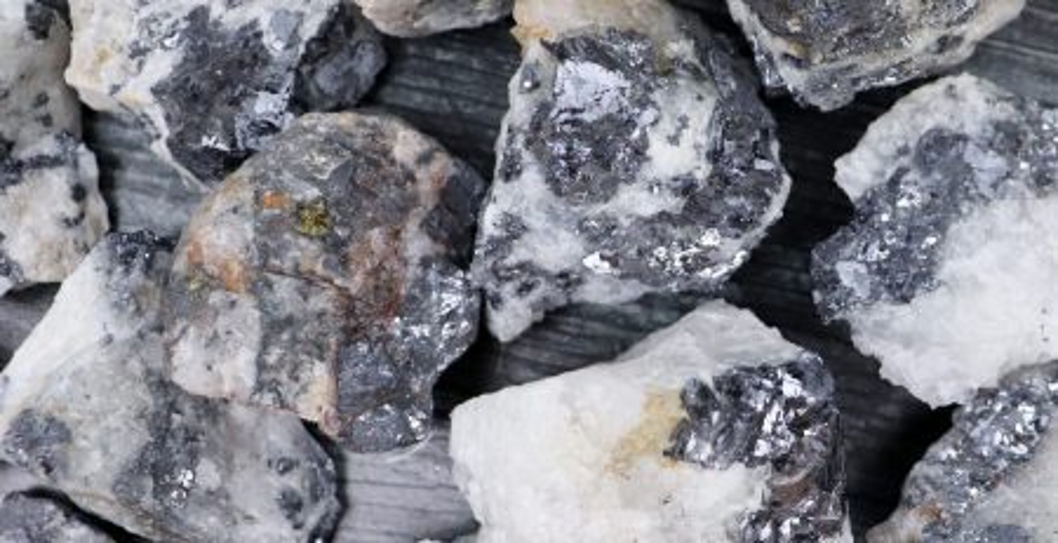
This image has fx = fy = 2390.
* **the rock located at (330, 278) span across:** 38 mm
